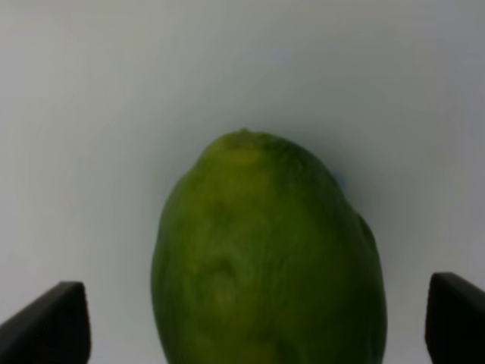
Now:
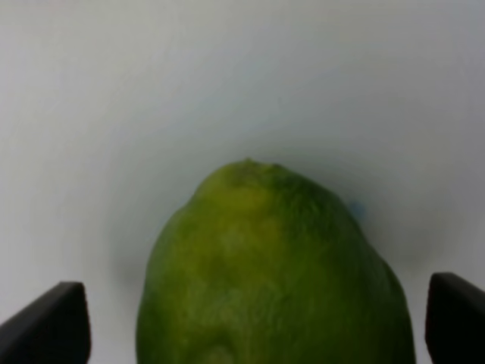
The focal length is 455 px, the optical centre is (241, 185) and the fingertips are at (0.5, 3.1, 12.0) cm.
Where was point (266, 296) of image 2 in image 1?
[259, 229]
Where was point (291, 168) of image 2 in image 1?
[279, 135]
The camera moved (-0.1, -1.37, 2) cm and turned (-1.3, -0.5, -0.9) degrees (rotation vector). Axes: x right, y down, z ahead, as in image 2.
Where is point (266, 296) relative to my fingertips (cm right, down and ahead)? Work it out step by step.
Match in image 1: (259, 229)
Lens distortion: small
Corrected for the turn = (259, 229) rotated by (1.3, 0.5, 0.9) degrees = (262, 219)
Parallax in y = 219 - 296 = -77 px
Pixels from centre = 219 - 185 = 34 px
Depth = (focal length * move down - pixels from centre * move ahead) / parallax = (455 * (-1.37) - 34 * 2) / (-77) = (-623.35 - 68) / (-77) = -691.35 / (-77) = 9.0 cm
Right of the camera = (x - centre x) * depth / focal length = (266 - 241) * 9.0 / 455 = 0.5 cm
Down from the camera = (y - centre y) * depth / focal length = (296 - 185) * 9.0 / 455 = 2.2 cm
From the fingertips = (right, down, depth) - fingertips = (0.5, 2.2, 9.0) - (0.5, 3.1, 12.0) = (0.0, -0.9, -3.0) cm
Between the fingers? no
